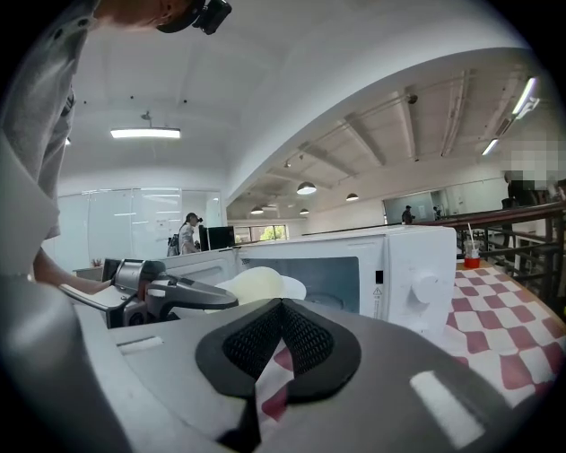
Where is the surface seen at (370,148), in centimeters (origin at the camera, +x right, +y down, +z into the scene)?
(283.0, -255.4, 363.8)

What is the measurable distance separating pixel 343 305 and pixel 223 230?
168.8 cm

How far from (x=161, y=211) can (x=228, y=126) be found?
2326mm

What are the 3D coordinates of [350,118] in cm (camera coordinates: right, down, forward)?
(164.2, -264.0, 261.9)

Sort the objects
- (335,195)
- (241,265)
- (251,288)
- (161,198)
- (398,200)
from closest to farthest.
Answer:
(251,288), (241,265), (161,198), (398,200), (335,195)

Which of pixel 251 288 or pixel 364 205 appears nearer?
pixel 251 288

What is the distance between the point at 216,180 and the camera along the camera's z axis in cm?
307.0

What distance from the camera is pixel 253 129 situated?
2.096 m

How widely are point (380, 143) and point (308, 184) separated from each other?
9.690 ft

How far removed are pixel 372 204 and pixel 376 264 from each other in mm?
5463

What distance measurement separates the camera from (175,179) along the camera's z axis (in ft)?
8.245

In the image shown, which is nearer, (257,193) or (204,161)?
(204,161)

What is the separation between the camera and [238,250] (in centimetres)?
35.2

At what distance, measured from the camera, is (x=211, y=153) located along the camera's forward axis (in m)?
2.980

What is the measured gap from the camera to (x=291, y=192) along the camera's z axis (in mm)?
5671

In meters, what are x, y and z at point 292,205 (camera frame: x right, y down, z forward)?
(0.429, -0.899, 5.858)

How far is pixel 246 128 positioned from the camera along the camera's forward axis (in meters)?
2.303

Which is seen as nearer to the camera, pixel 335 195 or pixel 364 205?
pixel 364 205

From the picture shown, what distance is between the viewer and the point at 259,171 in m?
2.183

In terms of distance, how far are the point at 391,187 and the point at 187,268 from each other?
5851 mm

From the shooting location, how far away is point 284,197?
5.709m

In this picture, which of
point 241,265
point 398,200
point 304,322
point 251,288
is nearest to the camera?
point 304,322

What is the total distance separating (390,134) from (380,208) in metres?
2.530
